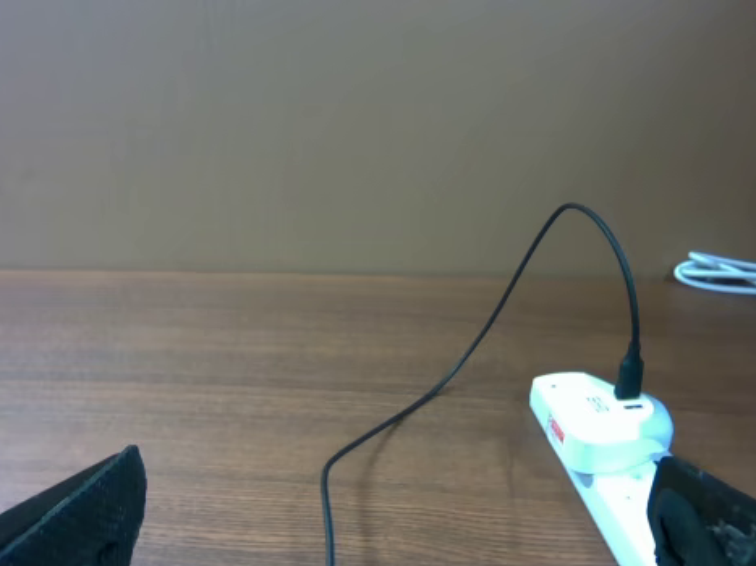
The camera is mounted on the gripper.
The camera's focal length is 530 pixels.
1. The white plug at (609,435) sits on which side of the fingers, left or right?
Right.
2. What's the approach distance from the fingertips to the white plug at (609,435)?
~0.170 m.
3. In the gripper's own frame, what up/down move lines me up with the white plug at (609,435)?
Down: 0.132 m.
